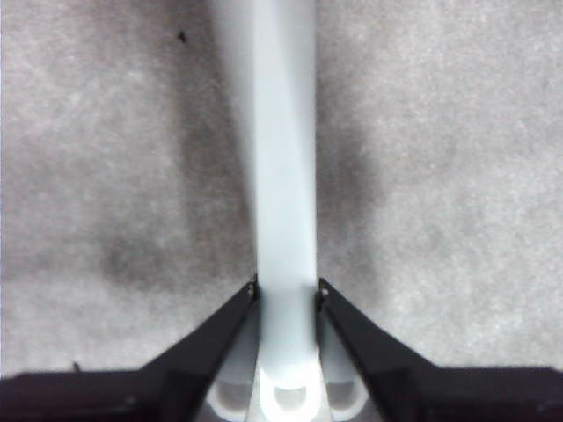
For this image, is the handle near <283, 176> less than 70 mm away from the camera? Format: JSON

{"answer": false}

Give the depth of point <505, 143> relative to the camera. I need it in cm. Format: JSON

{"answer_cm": 16.1}

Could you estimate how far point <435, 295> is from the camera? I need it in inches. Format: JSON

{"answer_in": 6.2}

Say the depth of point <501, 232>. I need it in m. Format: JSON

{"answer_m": 0.161}

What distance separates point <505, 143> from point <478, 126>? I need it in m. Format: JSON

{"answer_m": 0.013}

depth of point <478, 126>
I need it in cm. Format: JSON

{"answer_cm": 15.9}

